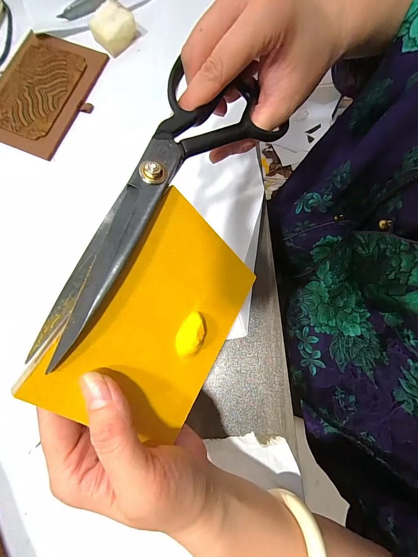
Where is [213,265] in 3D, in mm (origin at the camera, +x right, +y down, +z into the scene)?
(3, -9, 197)

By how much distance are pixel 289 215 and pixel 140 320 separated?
25.6cm

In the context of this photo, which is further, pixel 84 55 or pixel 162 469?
pixel 84 55

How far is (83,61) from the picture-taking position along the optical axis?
1.118 ft

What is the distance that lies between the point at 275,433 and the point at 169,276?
19.4cm

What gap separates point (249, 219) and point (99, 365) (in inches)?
8.25

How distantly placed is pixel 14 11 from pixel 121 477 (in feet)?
1.856

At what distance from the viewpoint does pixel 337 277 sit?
13.25 inches

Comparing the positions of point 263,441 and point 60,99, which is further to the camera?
point 60,99

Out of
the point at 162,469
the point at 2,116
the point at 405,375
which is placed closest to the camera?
the point at 162,469

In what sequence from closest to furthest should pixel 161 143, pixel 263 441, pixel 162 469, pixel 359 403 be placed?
pixel 162 469 → pixel 161 143 → pixel 263 441 → pixel 359 403

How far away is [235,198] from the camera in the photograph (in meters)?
0.307

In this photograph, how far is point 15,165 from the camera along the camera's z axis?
0.327 meters

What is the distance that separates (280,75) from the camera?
0.182 metres

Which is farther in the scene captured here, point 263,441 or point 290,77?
point 263,441

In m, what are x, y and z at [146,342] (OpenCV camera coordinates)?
(-0.038, 0.038, 0.165)

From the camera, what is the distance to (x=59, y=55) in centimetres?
34.1

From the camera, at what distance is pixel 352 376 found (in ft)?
1.002

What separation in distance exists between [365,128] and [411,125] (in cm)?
6.8

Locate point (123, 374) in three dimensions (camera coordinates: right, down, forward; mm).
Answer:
(-49, 55, 157)

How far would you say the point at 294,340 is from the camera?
0.382 m

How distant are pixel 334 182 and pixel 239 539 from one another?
313 mm

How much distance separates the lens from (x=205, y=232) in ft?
0.628
